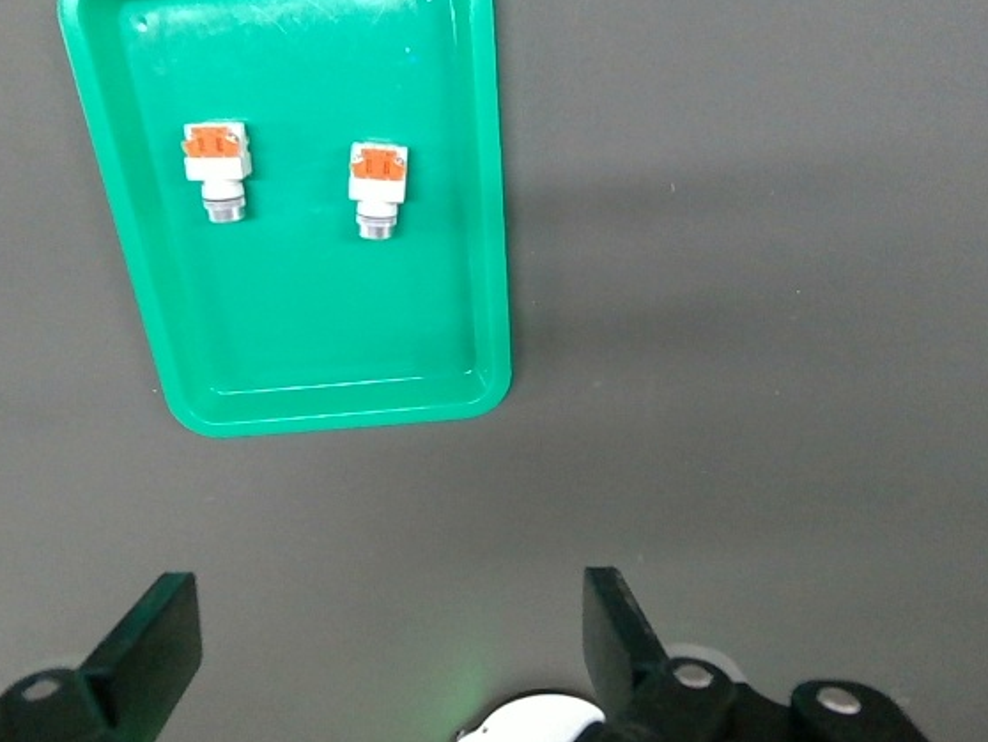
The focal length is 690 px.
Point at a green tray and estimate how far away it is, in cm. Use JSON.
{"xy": [323, 39], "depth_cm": 44.6}
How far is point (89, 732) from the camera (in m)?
0.091
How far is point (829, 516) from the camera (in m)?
0.610
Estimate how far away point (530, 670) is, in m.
0.688
